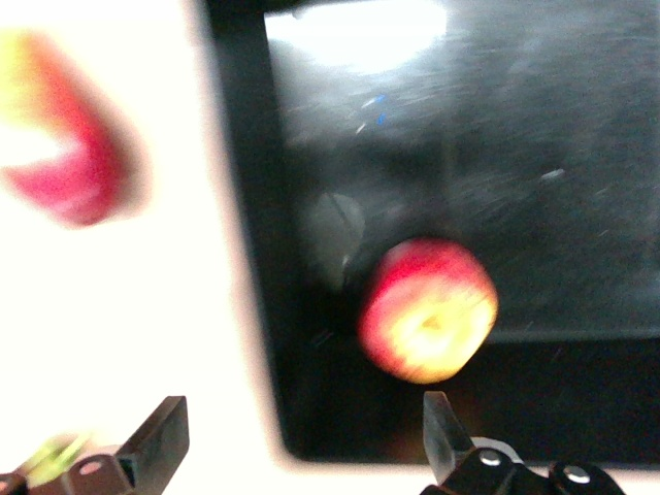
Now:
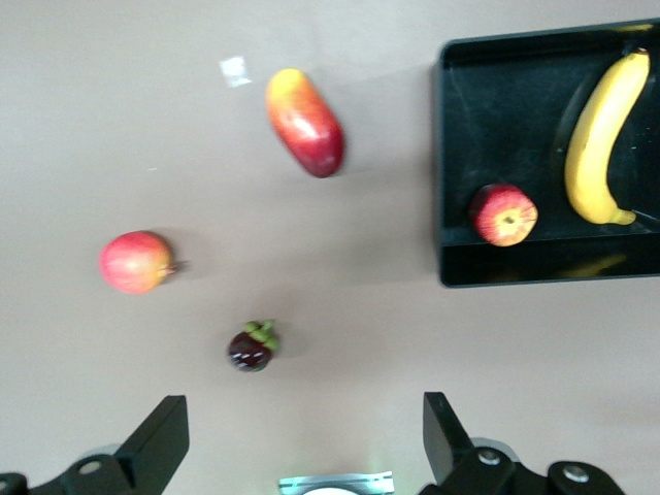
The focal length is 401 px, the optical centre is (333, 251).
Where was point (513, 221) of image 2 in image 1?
[441, 327]
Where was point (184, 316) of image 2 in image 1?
out of view
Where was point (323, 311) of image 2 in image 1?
hidden
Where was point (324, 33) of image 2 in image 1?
out of view
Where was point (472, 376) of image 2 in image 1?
out of view
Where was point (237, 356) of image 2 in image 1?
out of view
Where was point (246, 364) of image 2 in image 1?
out of view
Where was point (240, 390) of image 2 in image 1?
out of view
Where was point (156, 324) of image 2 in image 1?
out of view
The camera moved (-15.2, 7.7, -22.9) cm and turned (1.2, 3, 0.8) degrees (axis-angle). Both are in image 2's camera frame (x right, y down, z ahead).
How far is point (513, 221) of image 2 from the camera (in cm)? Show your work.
Match in image 1: (441, 327)
Lens distortion: small
Without the rotation = (441, 327) rotated by (-1.2, -3, -0.8) degrees = (420, 333)
Shift in y = 333 - 221 = 112 px
Pixels from centre = 333 - 251 = 82 px
Depth = (focal length · move down - pixels from centre · move ahead) / shift = (401 · 7.7 - 82 · (-22.9)) / 112 = (3087.7 - (-1877.8)) / 112 = 4965.5 / 112 = 44.3 cm
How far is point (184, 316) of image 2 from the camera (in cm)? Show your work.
Match in image 1: out of view, so can't triangulate
Estimated depth ≈ 57.7 cm
